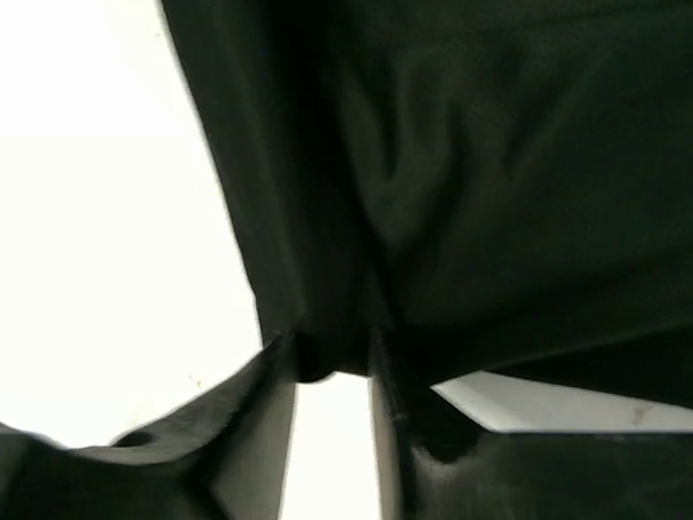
**Question:** Please determine how far apart the point at (298, 291) and the black cloth at (515, 164) are. Give it in inches. Reply in plain English.
**Answer:** Best guess: 2.6 inches.

**Question:** Between the point at (468, 438) and the point at (562, 109), what's closest to the camera? Reply in plain English.
**Answer:** Closer: the point at (468, 438)

**Question:** Tell me if the point at (134, 335) is nearer to the camera than 6 inches. Reply YES or NO.
**Answer:** NO.

**Question:** Roughly how far is the point at (468, 438) from the point at (254, 418) in the actual scene? Give it in inches. Reply in plain English.
**Answer:** Close to 1.6 inches.

